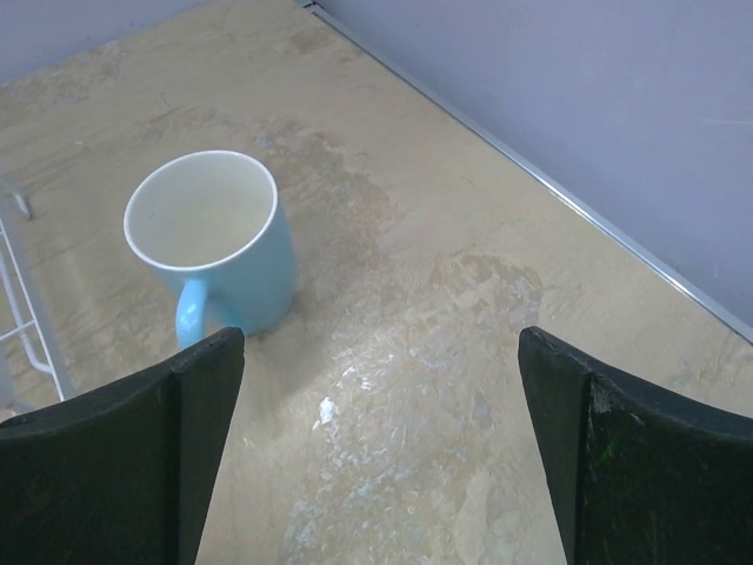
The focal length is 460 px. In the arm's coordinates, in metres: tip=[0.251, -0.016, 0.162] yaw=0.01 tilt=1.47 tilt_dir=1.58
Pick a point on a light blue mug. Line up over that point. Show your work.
Light blue mug: pixel (205, 220)
Where the gripper would land: (396, 453)
Gap right in the picture ≈ -0.118 m
Gap up in the picture ≈ 0.128 m
Picture right, in the arm's axes = (cos(yaw), sin(yaw)) = (cos(0.01), sin(0.01)) = (1.000, 0.010)
Picture up, in the arm's axes = (-sin(yaw), cos(yaw)) = (-0.010, 1.000)
Move = gap right · picture right + gap up · picture up = -0.118 · (1.000, 0.010) + 0.128 · (-0.010, 1.000) = (-0.119, 0.127) m
Goal = tip + move = (0.251, -0.016) + (-0.119, 0.127) = (0.132, 0.111) m
Distance to move = √((-0.119)² + 0.127²) = 0.174 m
Lined up to begin with (within 0.02 m)? 0.174 ≥ 0.02, so no
